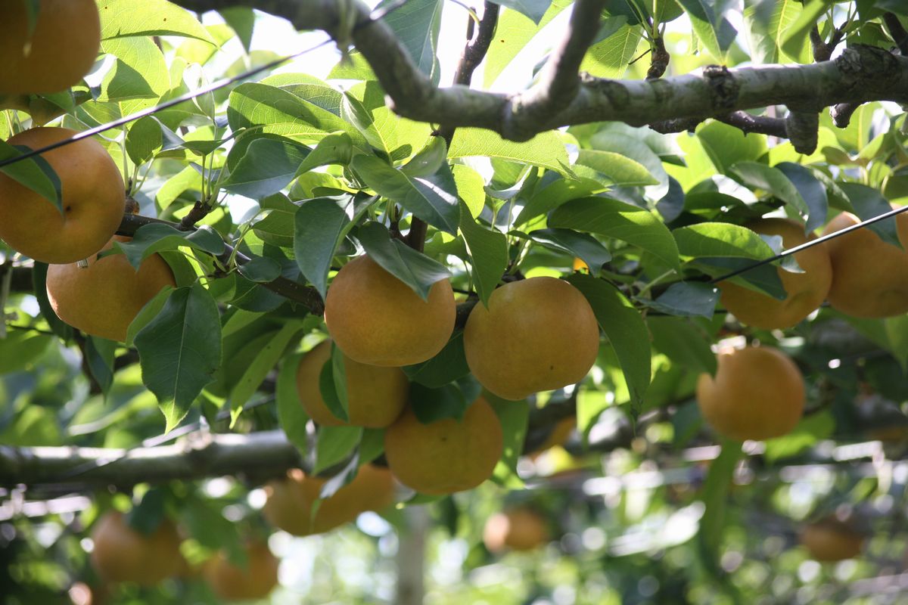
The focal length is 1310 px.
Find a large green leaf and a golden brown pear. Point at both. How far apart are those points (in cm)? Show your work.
Large green leaf: pixel (181, 350), depth ≈ 90.6 cm
Golden brown pear: pixel (530, 338), depth ≈ 90.6 cm
Difference across the image ≈ 24.2 cm
Depth difference = 90.6 - 90.6 = 0.0 cm
Straight-line distance = √(difference across the image² + depth difference²) = √(24.2² + 0.0²) = 24.2 cm
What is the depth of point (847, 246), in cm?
106.9
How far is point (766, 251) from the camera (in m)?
0.977
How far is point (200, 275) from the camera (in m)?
0.954
